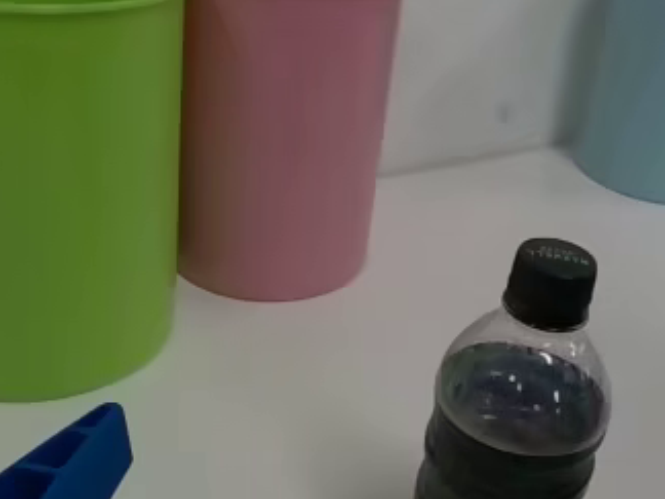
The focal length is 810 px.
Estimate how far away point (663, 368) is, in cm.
55.4
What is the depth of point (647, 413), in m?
0.507
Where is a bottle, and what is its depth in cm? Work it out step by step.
Pixel: (510, 487)
Opposite edges: (426, 433), (593, 467)
Span in the image = √((593 - 426)² + (467 - 433)²) = 170 px
Real span ≈ 6.5 cm
Distance = focal length · real span / span in the image = 810 · 6.5 / 170 = 31.0 cm
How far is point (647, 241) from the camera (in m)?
0.720
